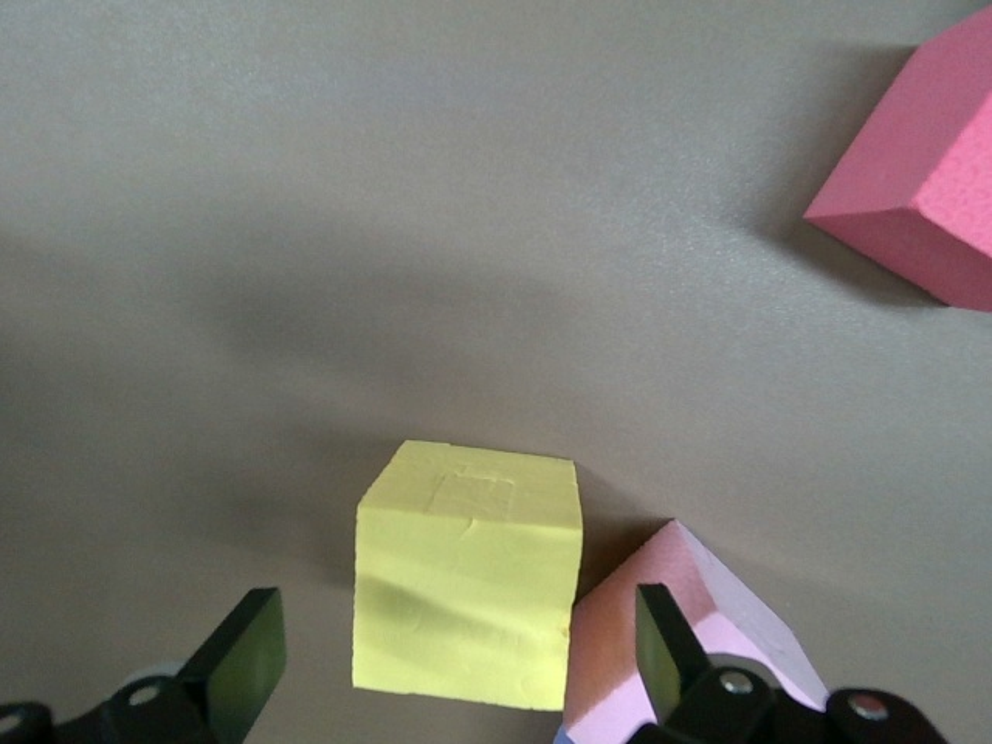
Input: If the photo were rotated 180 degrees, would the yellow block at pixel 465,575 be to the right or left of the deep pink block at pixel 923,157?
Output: Right.
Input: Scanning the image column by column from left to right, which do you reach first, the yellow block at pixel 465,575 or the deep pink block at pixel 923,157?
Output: The yellow block.
